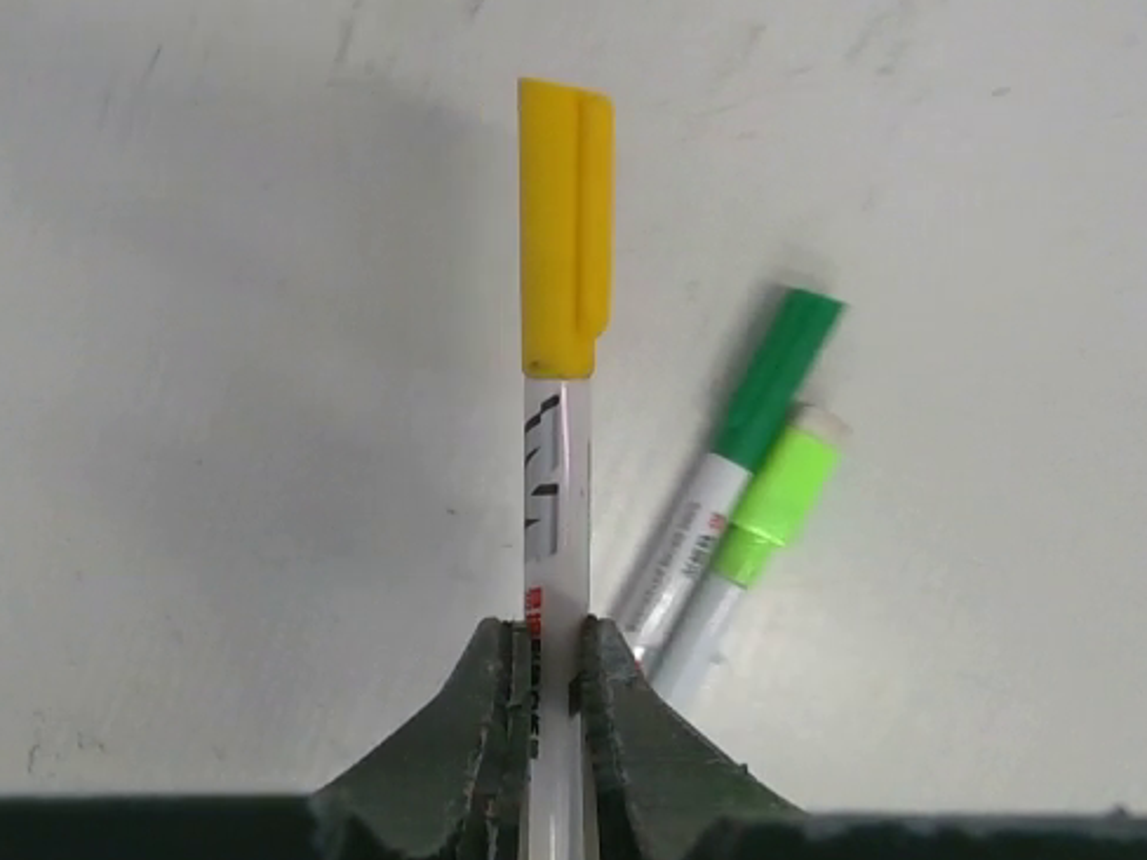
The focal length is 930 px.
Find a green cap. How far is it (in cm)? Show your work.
Location: (797, 337)
Edges: (731, 462), (817, 295)
Size in the image = √((817 - 731)² + (462 - 295)²) = 188 px
True size ≈ 3.9 cm
Depth = focal length · true size / size in the image = 930 · 3.9 / 188 = 19.3 cm
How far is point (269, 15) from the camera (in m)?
0.179
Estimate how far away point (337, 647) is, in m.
0.196
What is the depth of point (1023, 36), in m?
0.202
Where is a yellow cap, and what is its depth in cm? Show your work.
Location: (562, 121)
Edges: (566, 88), (566, 379)
Size in the image = 379 - 88 = 291 px
True size ≈ 3.9 cm
Depth = focal length · true size / size in the image = 930 · 3.9 / 291 = 12.5 cm
